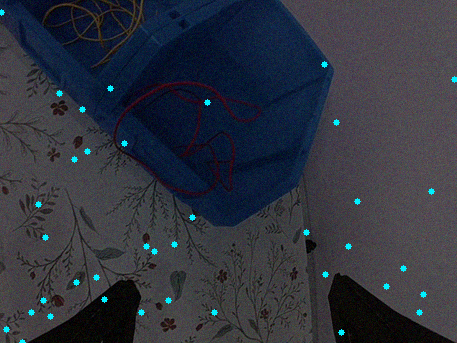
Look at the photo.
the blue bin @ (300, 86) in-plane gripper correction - right: 94 mm, up: 60 mm
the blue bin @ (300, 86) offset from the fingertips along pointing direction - 255 mm
